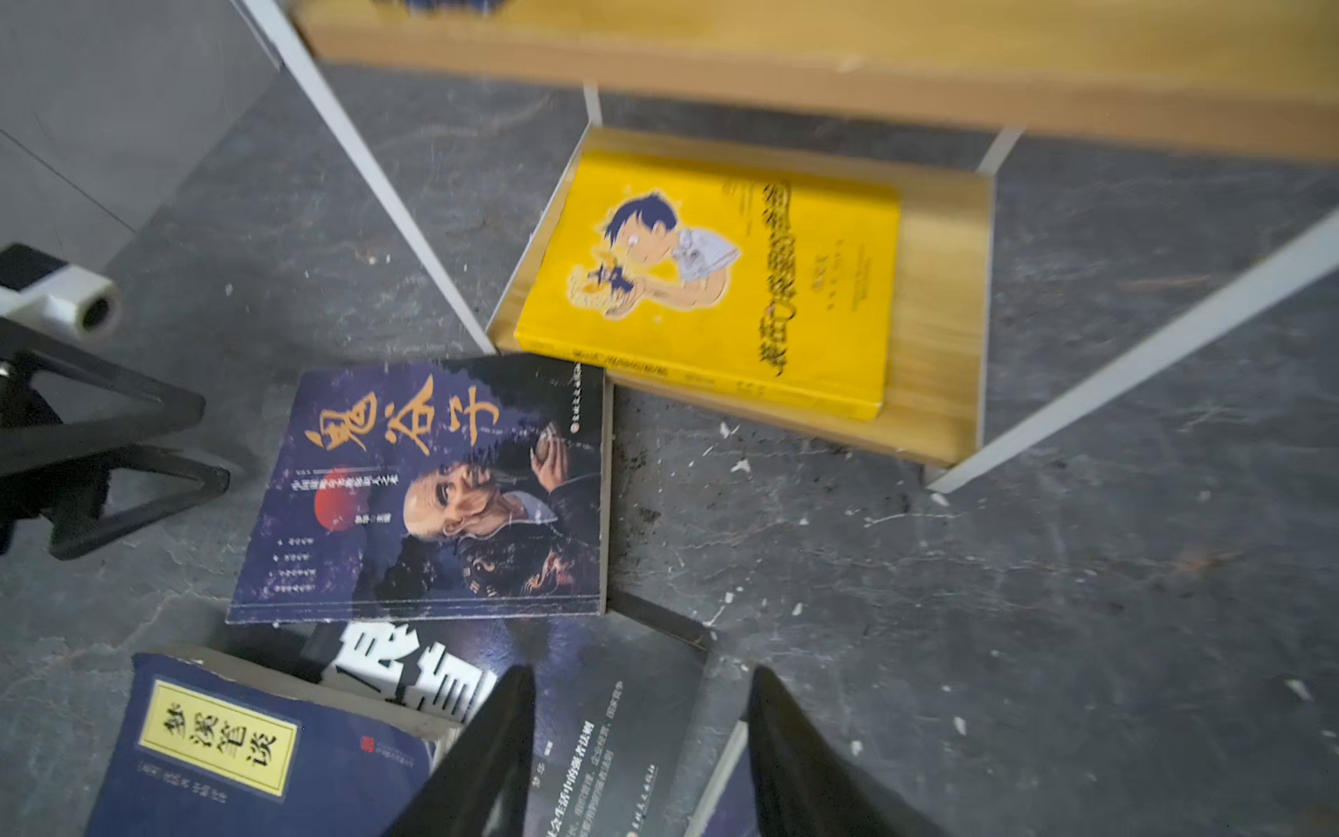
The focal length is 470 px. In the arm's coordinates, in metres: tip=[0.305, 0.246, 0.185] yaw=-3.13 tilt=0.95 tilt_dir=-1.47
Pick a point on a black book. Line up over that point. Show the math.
Black book: at (623, 695)
Where the gripper would land: (681, 683)
Gap right in the image ≈ -0.028 m
Gap up in the image ≈ -0.006 m
Image right, in the arm's axes = (cos(yaw), sin(yaw)) = (cos(-3.13), sin(-3.13)) = (-1.000, -0.012)
Image up, in the arm's axes = (-sin(yaw), cos(yaw)) = (0.012, -1.000)
Move = gap right * image right + gap up * image up = -0.028 * (-1.000, -0.012) + (-0.006) * (0.012, -1.000) = (0.028, 0.006) m
Goal = tip + move = (0.305, 0.246) + (0.028, 0.006) = (0.333, 0.252) m
Length of the move = sqrt(0.028^2 + 0.006^2) = 0.029 m
Already lined up (within 0.02 m)? 0.029 >= 0.02, so no
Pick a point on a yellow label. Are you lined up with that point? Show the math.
Yellow label: at (218, 745)
Where the gripper would land: (681, 683)
Gap right in the image ≈ -0.228 m
Gap up in the image ≈ -0.029 m
Image right, in the arm's axes = (cos(yaw), sin(yaw)) = (cos(-3.13), sin(-3.13)) = (-1.000, -0.012)
Image up, in the arm's axes = (-sin(yaw), cos(yaw)) = (0.012, -1.000)
Move = gap right * image right + gap up * image up = -0.228 * (-1.000, -0.012) + (-0.029) * (0.012, -1.000) = (0.228, 0.032) m
Goal = tip + move = (0.305, 0.246) + (0.228, 0.032) = (0.533, 0.278) m
Length of the move = sqrt(0.228^2 + 0.032^2) = 0.230 m
Lined up (within 0.02 m)? 0.230 >= 0.02, so no
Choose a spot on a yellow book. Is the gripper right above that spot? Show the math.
Yellow book: at (723, 283)
Where the gripper would land: (681, 683)
Gap right in the image ≈ 0.031 m
Gap up in the image ≈ 0.197 m
Image right, in the arm's axes = (cos(yaw), sin(yaw)) = (cos(-3.13), sin(-3.13)) = (-1.000, -0.012)
Image up, in the arm's axes = (-sin(yaw), cos(yaw)) = (0.012, -1.000)
Move = gap right * image right + gap up * image up = 0.031 * (-1.000, -0.012) + 0.197 * (0.012, -1.000) = (-0.029, -0.197) m
Goal = tip + move = (0.305, 0.246) + (-0.029, -0.197) = (0.276, 0.049) m
Length of the move = sqrt((-0.029)^2 + (-0.197)^2) = 0.199 m
Lined up (within 0.02 m)? 0.199 >= 0.02, so no
